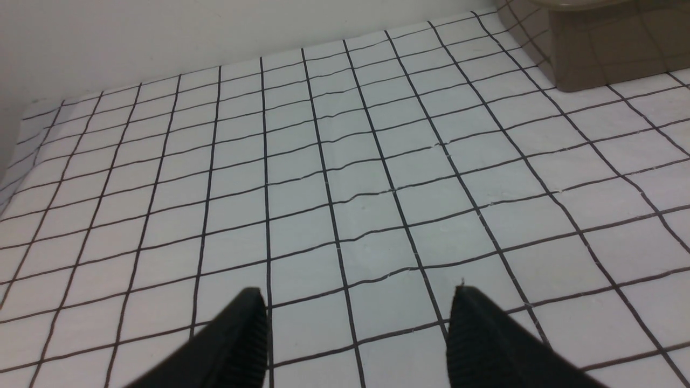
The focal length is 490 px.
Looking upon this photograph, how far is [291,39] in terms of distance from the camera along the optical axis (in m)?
0.55

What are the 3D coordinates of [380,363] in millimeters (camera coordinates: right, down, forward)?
(17, 85, 254)

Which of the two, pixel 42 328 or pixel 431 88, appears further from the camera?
pixel 431 88

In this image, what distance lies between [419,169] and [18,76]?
0.48 meters

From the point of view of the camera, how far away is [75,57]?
21.39 inches

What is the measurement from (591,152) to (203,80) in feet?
1.30

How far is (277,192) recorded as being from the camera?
373mm

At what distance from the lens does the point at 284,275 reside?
1.015 ft

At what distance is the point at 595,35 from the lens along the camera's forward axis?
35.6 cm

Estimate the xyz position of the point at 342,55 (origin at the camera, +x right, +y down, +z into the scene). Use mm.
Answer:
(-6, -155, 523)

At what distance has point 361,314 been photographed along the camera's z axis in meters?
0.28

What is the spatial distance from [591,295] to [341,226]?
6.15 inches

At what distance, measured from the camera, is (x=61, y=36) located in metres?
0.53

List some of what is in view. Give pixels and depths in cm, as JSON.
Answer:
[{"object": "wall", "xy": [135, 38], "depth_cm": 53.6}]

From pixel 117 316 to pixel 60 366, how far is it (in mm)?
40

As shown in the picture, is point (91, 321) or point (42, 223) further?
point (42, 223)

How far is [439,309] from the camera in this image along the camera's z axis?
0.889ft

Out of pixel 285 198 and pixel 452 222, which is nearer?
pixel 452 222
